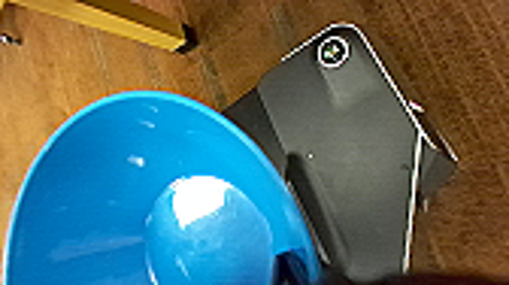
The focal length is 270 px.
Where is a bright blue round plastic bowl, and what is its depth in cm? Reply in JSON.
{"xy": [156, 204], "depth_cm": 19.0}
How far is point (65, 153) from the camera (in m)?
0.155
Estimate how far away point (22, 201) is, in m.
0.152
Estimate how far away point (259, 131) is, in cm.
61.8
